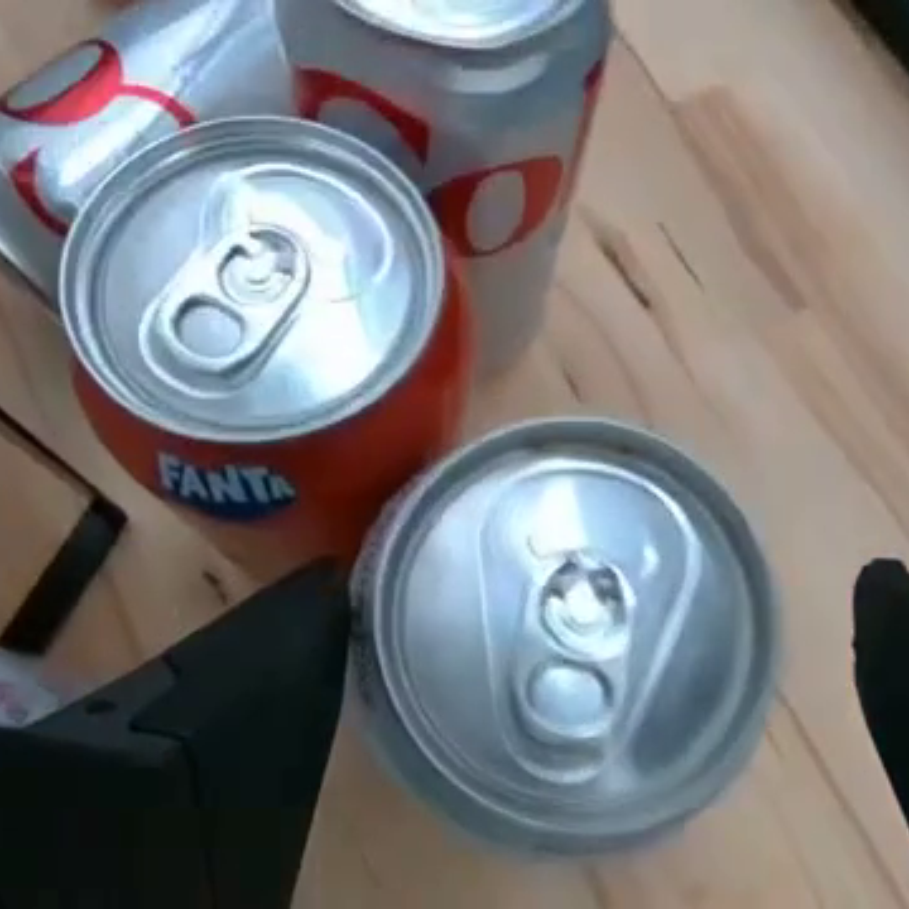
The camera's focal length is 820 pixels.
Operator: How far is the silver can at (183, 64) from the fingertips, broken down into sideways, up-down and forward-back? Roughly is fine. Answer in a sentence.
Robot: The move is 9 cm left, 8 cm up and 11 cm forward.
